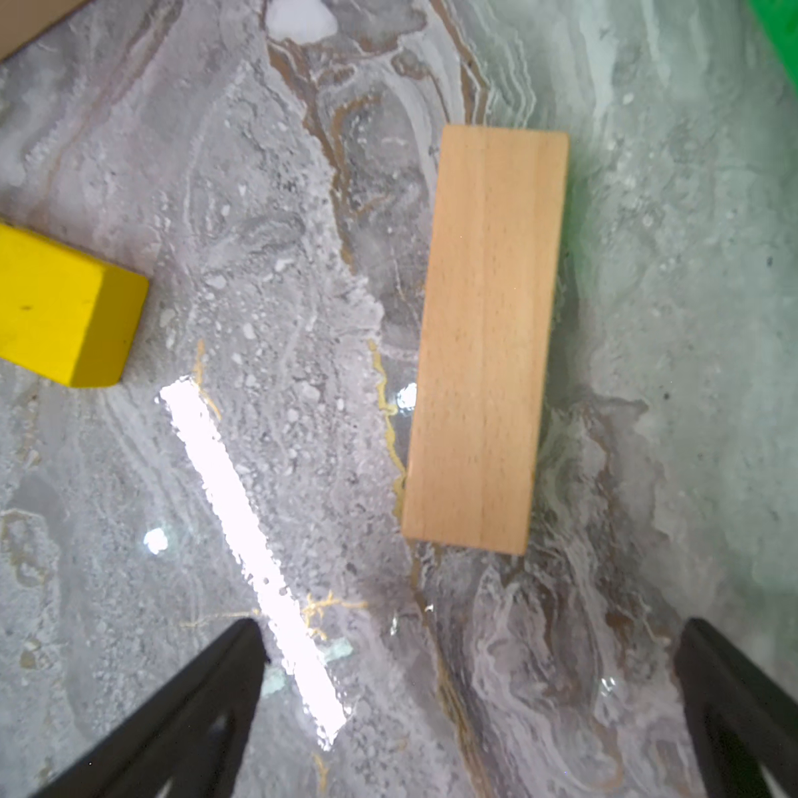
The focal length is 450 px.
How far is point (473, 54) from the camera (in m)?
0.115
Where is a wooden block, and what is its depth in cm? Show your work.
Pixel: (501, 170)
Endpoints: (422, 331), (547, 344)
Apparent span = sqrt((547 - 422)^2 + (344 - 331)^2) = 126 px
True span ≈ 2.8 cm
Distance from the camera = focal length * true span / apparent span = 450 * 2.8 / 126 = 10.0 cm
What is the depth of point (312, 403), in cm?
12.0
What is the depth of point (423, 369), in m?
0.103
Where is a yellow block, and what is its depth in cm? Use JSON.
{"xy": [18, 294], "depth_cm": 11.1}
